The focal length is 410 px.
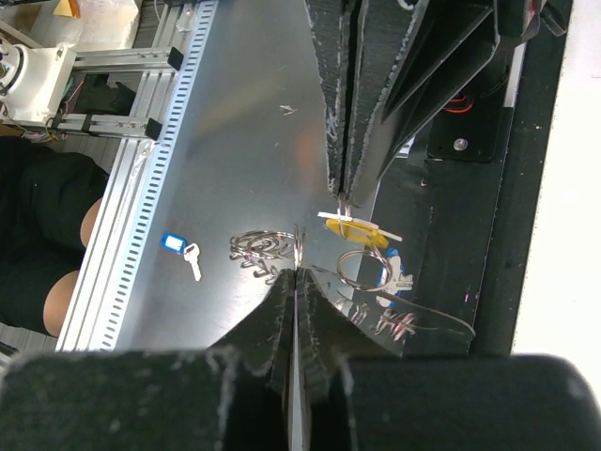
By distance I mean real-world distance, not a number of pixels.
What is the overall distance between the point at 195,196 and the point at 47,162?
47.7 cm

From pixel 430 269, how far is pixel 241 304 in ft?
0.780

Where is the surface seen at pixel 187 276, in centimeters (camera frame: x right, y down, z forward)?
(-15.9, 7.2, 56.7)

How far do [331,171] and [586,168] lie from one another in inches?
14.14

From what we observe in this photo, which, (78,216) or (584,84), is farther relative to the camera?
(78,216)

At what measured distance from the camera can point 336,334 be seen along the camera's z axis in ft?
0.284

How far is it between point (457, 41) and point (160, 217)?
1.816 feet

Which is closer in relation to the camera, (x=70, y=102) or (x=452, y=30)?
(x=452, y=30)

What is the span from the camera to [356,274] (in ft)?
1.513

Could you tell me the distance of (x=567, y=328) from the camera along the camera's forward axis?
367 millimetres

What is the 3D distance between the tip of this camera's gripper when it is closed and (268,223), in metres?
0.383

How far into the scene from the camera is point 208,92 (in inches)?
24.86

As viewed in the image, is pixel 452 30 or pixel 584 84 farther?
pixel 584 84

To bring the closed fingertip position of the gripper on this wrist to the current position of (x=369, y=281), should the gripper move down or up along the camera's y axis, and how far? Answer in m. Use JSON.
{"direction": "down", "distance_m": 0.043}

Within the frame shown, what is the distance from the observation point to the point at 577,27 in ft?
1.397

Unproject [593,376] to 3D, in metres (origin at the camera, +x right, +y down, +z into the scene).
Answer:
(0.257, 0.132, 0.351)

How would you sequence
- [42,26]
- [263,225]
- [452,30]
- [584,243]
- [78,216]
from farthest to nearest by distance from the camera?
[42,26] > [78,216] > [263,225] > [584,243] > [452,30]

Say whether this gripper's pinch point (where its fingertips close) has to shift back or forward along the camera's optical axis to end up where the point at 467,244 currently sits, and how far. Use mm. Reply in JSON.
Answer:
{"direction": "forward", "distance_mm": 270}

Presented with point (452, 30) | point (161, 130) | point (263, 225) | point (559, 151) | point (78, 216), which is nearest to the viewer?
point (452, 30)

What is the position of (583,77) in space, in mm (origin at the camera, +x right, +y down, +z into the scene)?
(289, -151, 412)

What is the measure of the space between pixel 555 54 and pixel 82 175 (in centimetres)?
82.3

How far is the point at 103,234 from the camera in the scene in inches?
26.03

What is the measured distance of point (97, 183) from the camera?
0.816 meters

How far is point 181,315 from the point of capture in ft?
1.823

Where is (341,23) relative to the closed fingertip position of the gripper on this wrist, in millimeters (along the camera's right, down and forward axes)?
(14, -79, -29)

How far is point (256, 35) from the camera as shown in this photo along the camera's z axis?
0.616 m

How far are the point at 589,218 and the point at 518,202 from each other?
0.203 feet
